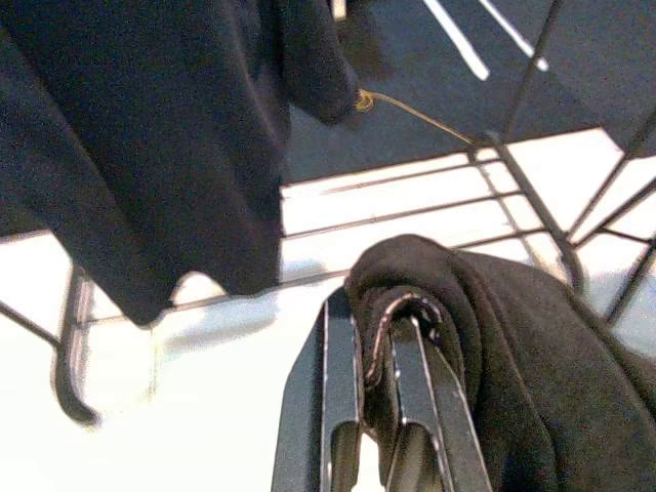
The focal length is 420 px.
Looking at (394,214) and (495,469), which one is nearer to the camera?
(495,469)

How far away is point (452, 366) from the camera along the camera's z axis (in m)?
0.084

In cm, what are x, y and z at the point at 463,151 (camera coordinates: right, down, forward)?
(35.1, -24.0, 107.9)

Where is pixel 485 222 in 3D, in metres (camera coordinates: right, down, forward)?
(0.359, -0.047, 0.951)

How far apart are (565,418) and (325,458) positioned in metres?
0.061

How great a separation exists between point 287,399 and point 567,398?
66 mm

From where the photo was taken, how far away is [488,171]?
40.22 inches

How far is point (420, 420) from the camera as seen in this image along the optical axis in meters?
0.065

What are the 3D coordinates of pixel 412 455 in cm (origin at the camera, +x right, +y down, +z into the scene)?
(1.3, 3.4, 6.6)

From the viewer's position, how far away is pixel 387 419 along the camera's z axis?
0.070 metres

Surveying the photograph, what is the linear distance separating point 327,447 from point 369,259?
0.154 ft

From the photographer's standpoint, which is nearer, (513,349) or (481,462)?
(481,462)

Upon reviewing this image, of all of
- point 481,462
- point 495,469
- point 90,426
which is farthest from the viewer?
point 90,426

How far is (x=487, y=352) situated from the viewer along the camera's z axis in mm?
91

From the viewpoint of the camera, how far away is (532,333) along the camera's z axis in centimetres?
10.1

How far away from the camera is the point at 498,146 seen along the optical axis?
104.0 cm

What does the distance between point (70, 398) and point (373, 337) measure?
974mm

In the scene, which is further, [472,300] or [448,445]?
[472,300]

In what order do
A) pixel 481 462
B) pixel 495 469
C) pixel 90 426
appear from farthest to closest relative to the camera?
pixel 90 426 → pixel 495 469 → pixel 481 462

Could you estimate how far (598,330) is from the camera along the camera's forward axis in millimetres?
108

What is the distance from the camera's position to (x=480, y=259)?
0.362 ft
